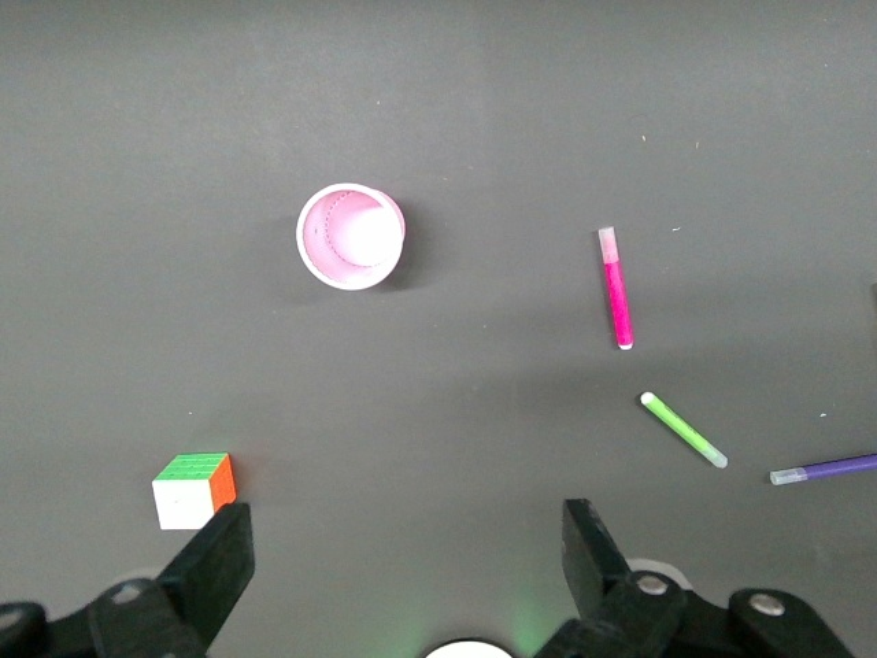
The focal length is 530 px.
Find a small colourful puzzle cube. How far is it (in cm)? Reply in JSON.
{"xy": [196, 483], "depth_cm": 55.8}
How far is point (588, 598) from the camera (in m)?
0.12
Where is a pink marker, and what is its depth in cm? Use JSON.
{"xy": [607, 233], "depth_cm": 54.4}
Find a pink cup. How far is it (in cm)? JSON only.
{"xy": [351, 225], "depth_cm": 54.0}
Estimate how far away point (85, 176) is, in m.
0.53
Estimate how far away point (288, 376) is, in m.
0.59
